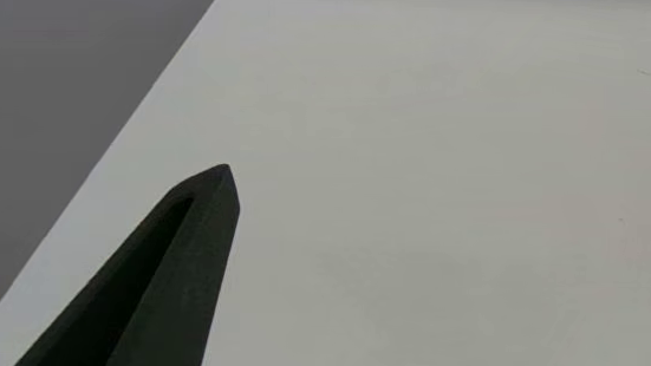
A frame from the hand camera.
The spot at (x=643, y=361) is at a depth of 35.3 cm.
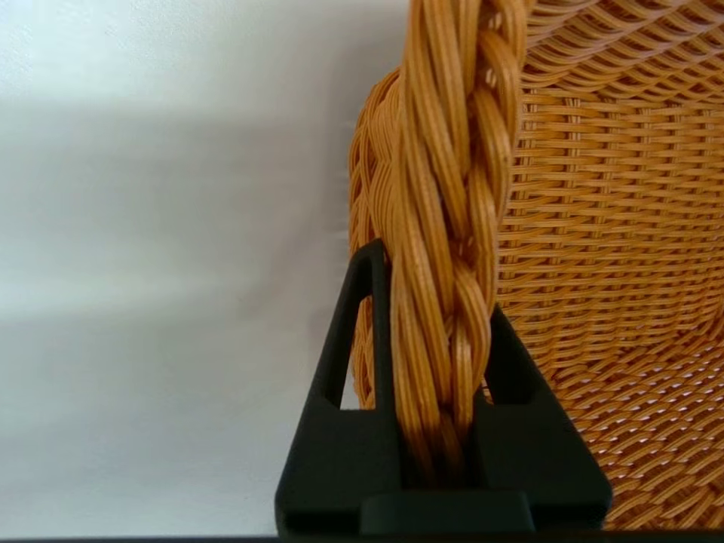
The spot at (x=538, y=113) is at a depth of 16.5 cm.
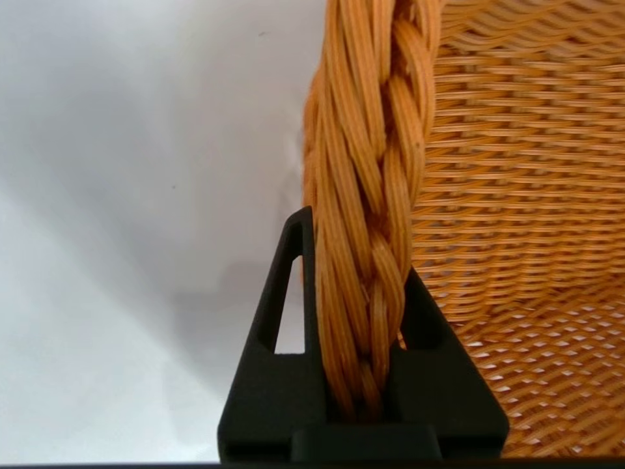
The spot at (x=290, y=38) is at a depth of 15.2 cm.
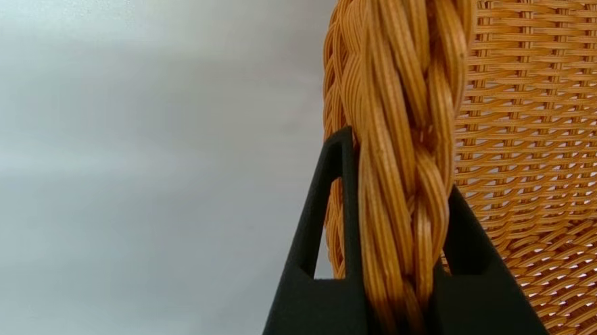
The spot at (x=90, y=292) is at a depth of 20.2 cm.
